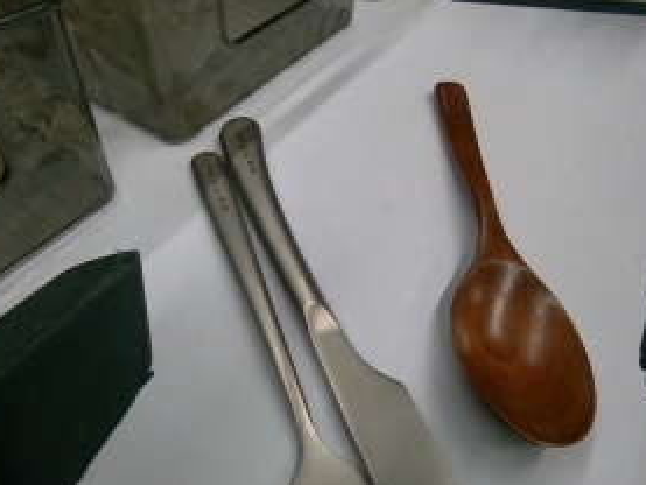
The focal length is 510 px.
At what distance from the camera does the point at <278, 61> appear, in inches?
10.0 in
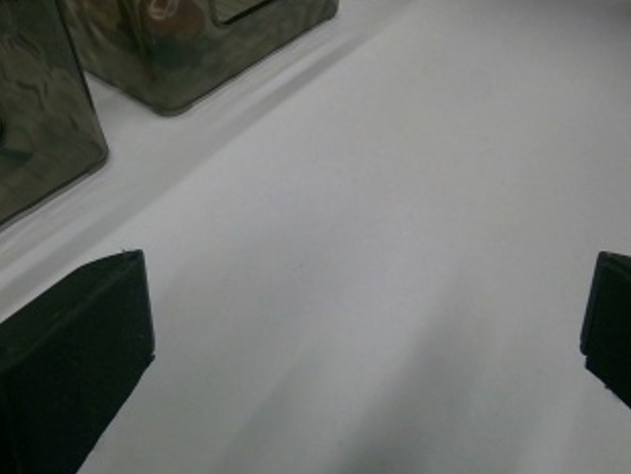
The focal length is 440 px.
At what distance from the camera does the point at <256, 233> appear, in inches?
6.9 in
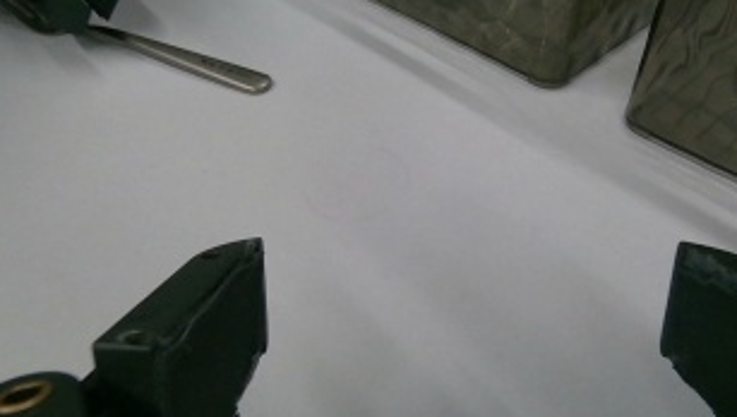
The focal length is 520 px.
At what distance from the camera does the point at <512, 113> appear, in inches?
8.2 in
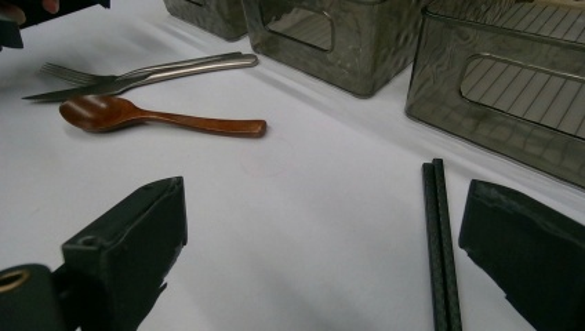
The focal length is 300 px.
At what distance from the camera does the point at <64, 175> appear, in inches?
8.9 in
